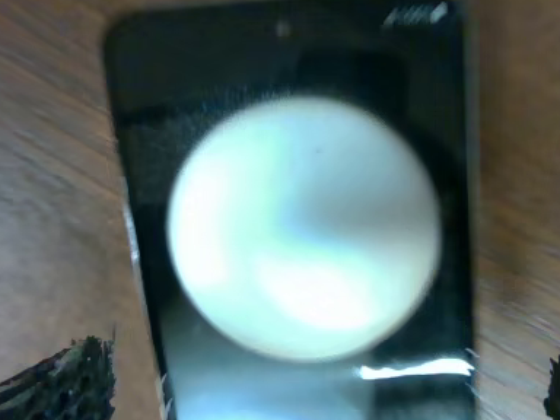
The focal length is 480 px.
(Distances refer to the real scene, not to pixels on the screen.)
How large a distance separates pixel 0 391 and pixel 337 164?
6.9cm

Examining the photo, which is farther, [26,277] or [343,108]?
[26,277]

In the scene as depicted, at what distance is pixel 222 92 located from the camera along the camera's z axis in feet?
0.326

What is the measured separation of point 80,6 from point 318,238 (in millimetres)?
71

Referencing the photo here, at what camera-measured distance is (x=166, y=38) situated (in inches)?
3.92

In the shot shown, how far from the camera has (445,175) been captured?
99 millimetres

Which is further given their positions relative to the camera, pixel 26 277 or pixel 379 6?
pixel 26 277

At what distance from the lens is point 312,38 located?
9.5cm

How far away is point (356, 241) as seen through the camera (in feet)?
0.335

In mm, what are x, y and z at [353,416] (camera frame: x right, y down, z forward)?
(18, 49, 111)

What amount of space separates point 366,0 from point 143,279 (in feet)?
0.251

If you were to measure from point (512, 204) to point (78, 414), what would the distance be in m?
0.098

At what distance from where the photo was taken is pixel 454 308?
0.340 ft

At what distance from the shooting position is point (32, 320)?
12.2cm

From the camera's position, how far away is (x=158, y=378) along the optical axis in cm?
11.6

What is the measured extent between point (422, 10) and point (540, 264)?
6.4 cm

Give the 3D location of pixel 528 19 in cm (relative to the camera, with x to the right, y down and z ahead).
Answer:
(5.4, -4.2, 9.6)

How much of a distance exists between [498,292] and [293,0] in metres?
0.080

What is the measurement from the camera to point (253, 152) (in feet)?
0.331

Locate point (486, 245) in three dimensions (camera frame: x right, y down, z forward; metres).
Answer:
(0.049, 0.008, 0.107)
